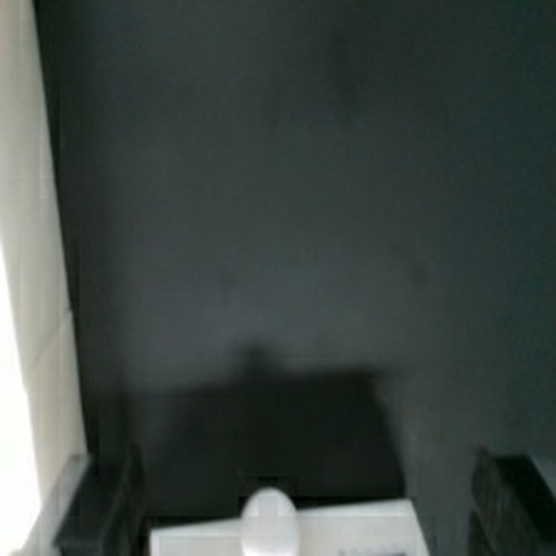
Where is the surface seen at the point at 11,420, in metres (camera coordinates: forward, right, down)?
(0.107, -0.074, 0.023)

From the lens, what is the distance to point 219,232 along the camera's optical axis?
0.425 feet

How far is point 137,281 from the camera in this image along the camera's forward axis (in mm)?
131

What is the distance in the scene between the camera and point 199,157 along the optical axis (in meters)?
0.124

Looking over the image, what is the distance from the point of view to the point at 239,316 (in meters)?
0.136

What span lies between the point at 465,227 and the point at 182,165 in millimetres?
96

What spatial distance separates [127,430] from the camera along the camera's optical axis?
141 mm

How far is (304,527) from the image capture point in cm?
15.1

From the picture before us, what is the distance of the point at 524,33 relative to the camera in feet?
0.408

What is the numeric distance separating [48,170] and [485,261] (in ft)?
0.473

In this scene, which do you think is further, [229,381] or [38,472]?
[229,381]

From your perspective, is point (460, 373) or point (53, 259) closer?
point (53, 259)

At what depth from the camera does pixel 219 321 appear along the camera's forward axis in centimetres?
13.6

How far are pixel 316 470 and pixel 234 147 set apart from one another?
7.6 centimetres

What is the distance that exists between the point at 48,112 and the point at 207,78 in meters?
0.048

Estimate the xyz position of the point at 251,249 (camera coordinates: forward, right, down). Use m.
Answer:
(0.132, -0.010, -0.005)

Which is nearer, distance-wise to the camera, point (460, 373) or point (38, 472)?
point (38, 472)

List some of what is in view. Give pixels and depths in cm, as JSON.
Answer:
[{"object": "white strip", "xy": [21, 274], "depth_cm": 10.5}, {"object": "round knob", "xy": [269, 520], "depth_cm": 12.6}]
